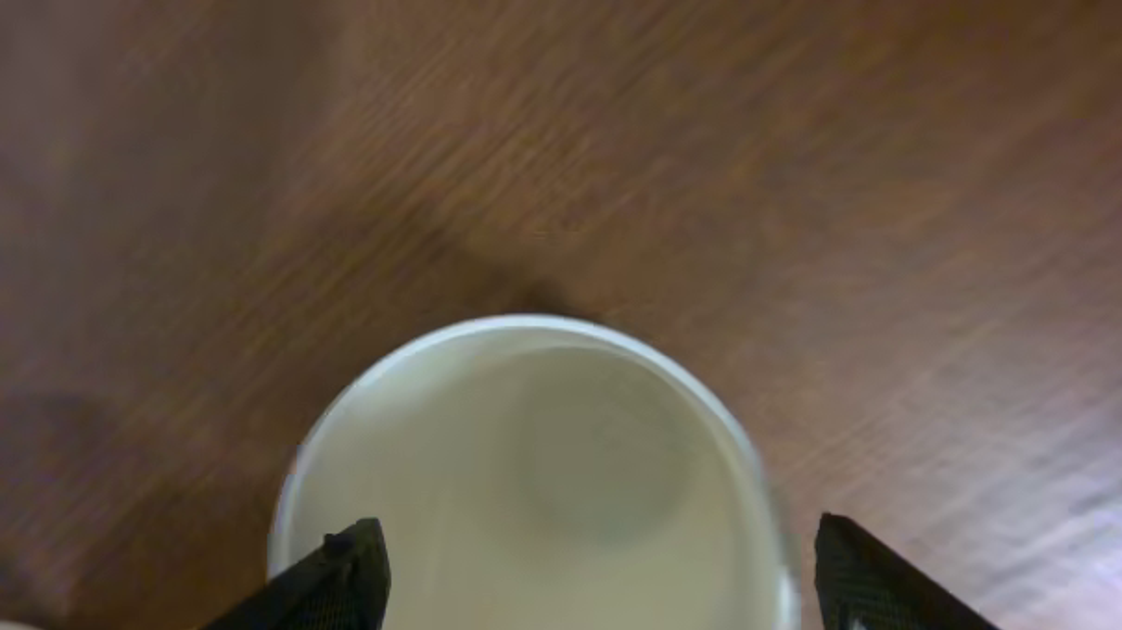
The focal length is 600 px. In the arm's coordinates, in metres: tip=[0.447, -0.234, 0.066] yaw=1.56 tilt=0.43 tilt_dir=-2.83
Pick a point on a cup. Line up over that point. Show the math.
Cup: pixel (546, 460)
Going straight down, the gripper lands at: (626, 451)
Error right in the picture: about -0.023 m
Error up in the picture: about -0.003 m
Picture right, in the arm's axes = (cos(yaw), sin(yaw)) = (cos(1.56), sin(1.56)) = (0.011, 1.000)
Picture up, in the arm's axes = (-sin(yaw), cos(yaw)) = (-1.000, 0.011)
Move = error right * picture right + error up * picture up = -0.023 * (0.011, 1.000) + (-0.003) * (-1.000, 0.011) = (0.003, -0.023) m
Goal = tip + move = (0.447, -0.234) + (0.003, -0.023) = (0.450, -0.257) m
Length of the move = sqrt(0.003^2 + (-0.023)^2) = 0.023 m
Lined up before the move (within 0.02 m)? 0.023 >= 0.02, so no
